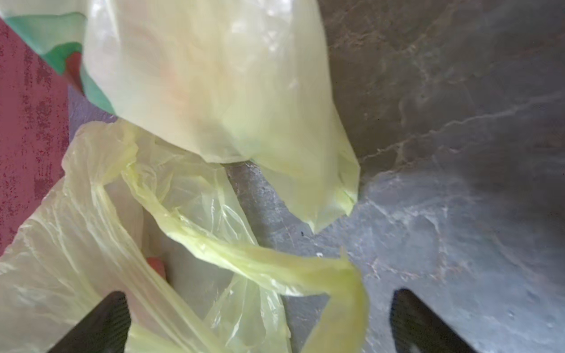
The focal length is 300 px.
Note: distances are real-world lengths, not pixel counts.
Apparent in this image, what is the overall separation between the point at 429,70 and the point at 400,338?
0.346 ft

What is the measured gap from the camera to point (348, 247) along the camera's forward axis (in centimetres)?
17.9

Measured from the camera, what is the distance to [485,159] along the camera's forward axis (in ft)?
0.438

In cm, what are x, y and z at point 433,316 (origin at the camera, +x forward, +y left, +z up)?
(9.3, -4.1, -3.5)

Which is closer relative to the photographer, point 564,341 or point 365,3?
point 564,341

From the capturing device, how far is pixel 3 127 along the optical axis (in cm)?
48.5

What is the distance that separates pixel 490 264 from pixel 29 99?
69.2 centimetres

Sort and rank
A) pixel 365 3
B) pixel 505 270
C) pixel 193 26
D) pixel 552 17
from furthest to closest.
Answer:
pixel 365 3, pixel 505 270, pixel 552 17, pixel 193 26

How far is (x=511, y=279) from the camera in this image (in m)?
0.134

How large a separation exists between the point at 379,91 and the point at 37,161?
0.632m

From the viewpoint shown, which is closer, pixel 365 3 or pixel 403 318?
pixel 403 318

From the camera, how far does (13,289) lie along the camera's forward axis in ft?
0.433

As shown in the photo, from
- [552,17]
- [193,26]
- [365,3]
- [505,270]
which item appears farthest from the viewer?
[365,3]

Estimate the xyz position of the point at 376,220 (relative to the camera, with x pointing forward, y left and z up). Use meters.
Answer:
(0.167, -0.048, -0.020)

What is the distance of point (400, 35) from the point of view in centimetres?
14.8

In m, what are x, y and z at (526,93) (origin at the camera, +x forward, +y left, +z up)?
(0.122, -0.093, 0.031)

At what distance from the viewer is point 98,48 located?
0.070 meters

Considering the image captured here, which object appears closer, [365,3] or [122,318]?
[122,318]

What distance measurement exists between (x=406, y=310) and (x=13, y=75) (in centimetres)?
68.9

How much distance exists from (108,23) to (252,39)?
0.114 feet

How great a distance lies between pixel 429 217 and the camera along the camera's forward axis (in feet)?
0.493

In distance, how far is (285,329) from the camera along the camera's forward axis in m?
0.213

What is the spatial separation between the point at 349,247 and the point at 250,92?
0.120 m
